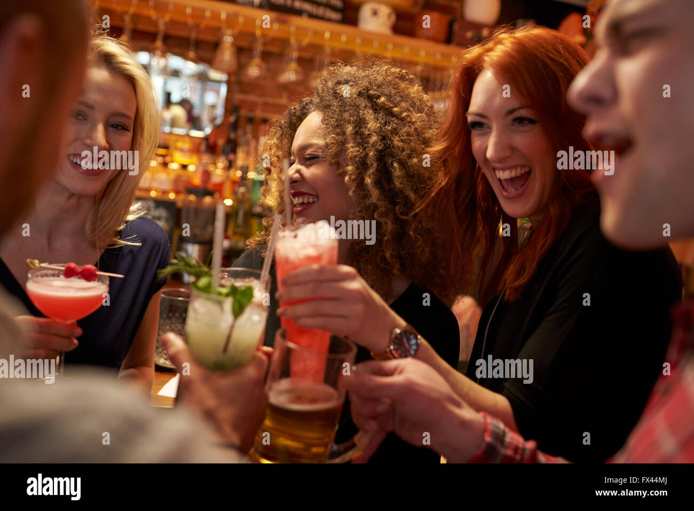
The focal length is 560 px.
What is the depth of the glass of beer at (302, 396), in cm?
90.4
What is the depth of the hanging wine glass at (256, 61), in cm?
375.8
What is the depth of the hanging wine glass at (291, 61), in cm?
375.0
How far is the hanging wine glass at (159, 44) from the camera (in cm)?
356.0
